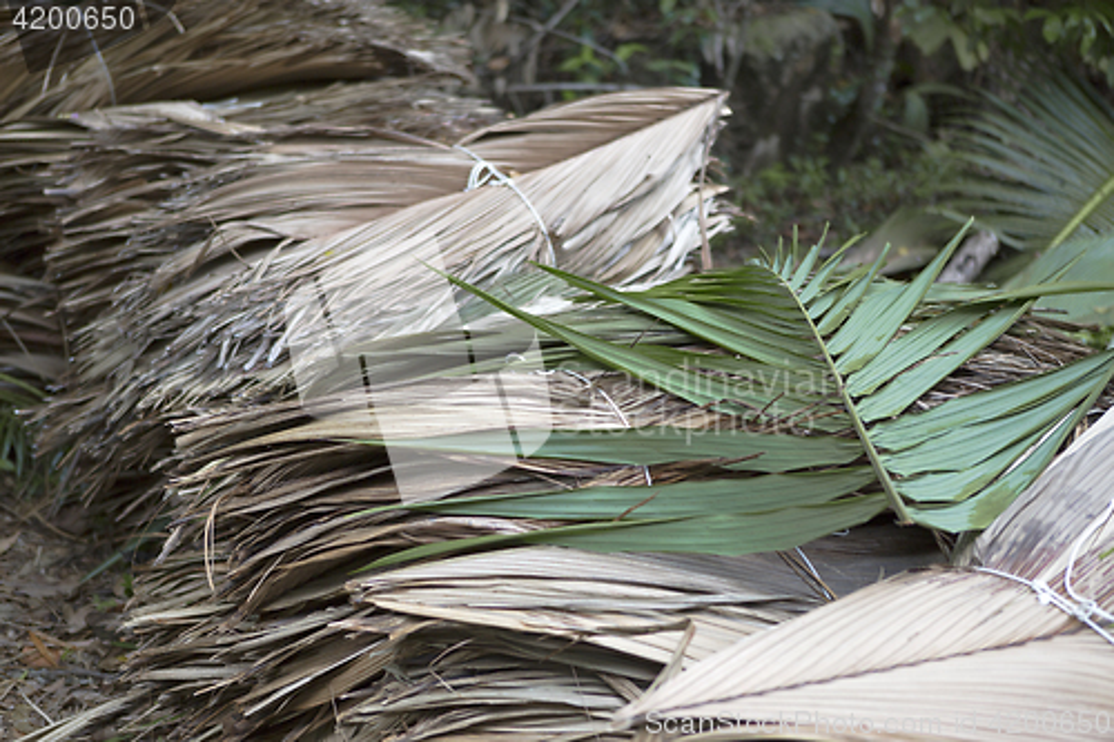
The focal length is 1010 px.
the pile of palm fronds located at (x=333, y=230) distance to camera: 4.3 feet
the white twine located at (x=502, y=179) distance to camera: 4.6 feet
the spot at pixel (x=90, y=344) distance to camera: 4.4 feet
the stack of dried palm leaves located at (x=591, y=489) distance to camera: 3.1 feet
